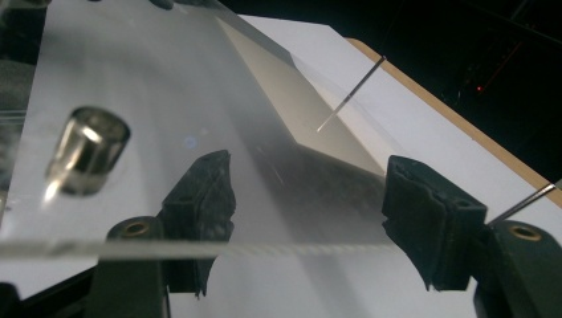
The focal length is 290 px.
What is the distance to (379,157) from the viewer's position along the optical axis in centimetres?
31.4

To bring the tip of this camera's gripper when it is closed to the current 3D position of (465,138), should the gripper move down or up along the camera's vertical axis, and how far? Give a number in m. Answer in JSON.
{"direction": "up", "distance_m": 0.035}

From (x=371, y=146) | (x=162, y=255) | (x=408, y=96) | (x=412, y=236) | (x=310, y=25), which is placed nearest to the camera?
(x=162, y=255)

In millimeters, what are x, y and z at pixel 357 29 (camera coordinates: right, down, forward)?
(367, -617, 1374)

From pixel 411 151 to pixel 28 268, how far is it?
1.147 feet

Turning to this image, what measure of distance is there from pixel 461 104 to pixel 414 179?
2.060m

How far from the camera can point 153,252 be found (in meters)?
0.060

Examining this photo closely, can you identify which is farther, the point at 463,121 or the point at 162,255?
the point at 463,121

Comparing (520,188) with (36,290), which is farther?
(520,188)

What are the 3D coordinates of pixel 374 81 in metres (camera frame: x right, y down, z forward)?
(0.153, -0.126, 0.468)

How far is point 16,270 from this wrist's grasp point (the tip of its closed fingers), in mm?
160

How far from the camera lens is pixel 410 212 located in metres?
0.083

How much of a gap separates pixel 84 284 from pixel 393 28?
1.611m

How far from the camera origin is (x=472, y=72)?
171.0 centimetres

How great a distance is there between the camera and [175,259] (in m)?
0.063

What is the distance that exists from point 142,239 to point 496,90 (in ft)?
6.849

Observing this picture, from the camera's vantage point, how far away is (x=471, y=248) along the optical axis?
6.7 centimetres

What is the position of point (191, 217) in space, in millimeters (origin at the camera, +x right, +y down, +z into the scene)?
(-20, 14, 66)

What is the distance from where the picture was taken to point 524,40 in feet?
3.024

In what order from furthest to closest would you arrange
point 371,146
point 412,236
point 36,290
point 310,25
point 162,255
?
point 310,25
point 371,146
point 36,290
point 412,236
point 162,255

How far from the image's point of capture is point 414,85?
1.826 feet

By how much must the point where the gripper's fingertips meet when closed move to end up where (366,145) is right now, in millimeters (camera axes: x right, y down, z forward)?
(88, -22, 212)

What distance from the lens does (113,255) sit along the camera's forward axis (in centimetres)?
5.8

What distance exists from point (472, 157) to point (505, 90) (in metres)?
1.636

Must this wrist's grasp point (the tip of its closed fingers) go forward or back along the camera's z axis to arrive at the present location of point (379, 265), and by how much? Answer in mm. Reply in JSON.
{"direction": "forward", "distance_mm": 99}

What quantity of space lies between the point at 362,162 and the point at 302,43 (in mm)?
299

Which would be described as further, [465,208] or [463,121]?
[463,121]
